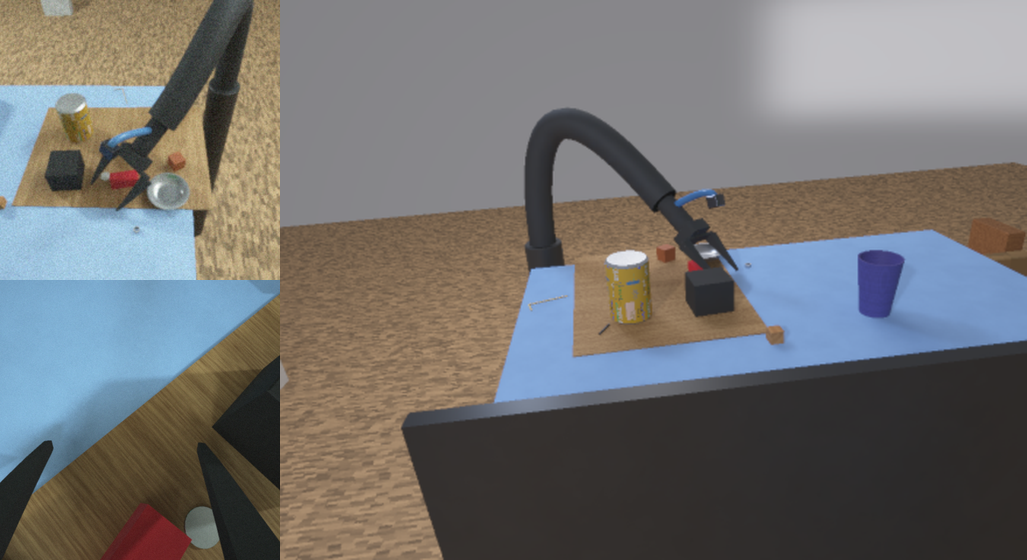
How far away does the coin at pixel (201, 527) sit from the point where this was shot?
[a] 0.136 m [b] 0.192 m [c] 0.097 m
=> [a]
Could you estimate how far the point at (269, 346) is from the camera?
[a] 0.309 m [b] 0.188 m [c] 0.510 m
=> [b]
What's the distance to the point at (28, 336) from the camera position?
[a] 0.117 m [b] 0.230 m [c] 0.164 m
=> [c]
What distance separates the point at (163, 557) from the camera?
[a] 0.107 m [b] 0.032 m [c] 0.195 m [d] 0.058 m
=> [a]
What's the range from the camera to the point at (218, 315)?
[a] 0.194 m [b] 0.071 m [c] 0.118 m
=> [a]
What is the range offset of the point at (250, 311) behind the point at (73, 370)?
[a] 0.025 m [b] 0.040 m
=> [b]
